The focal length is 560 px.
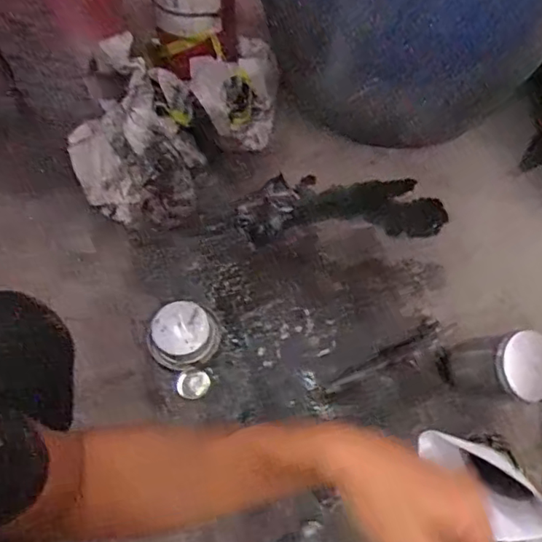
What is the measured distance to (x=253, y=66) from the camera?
1.066m

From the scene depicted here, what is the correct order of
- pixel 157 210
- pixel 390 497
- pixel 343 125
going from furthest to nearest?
pixel 343 125, pixel 157 210, pixel 390 497

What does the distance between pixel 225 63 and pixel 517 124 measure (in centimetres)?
51.6

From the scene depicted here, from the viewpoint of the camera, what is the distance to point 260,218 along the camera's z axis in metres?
0.890

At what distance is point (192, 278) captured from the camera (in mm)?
880

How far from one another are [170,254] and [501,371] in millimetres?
511

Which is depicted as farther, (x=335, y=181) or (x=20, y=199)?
(x=335, y=181)

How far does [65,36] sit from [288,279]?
19.60 inches

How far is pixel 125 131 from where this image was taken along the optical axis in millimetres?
862

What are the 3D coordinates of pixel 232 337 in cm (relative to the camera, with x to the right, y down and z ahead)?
(-5.4, 9.5, 79.6)

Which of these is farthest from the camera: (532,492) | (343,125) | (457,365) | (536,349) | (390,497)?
(343,125)

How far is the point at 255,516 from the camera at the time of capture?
2.213ft

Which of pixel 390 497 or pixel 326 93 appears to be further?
pixel 326 93

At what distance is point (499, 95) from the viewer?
922 millimetres

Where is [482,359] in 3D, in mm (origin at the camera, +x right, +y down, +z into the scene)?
(256, 107, 676)

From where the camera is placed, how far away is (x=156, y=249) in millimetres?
889

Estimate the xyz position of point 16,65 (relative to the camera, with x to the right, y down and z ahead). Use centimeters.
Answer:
(-43.6, -35.1, 95.7)

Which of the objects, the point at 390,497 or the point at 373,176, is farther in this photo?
the point at 373,176

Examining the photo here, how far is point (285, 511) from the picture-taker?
2.191ft

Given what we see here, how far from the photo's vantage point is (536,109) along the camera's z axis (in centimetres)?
92.0

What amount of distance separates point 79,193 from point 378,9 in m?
0.528

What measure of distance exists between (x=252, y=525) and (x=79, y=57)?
736 millimetres

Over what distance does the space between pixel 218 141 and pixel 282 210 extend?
0.158 metres
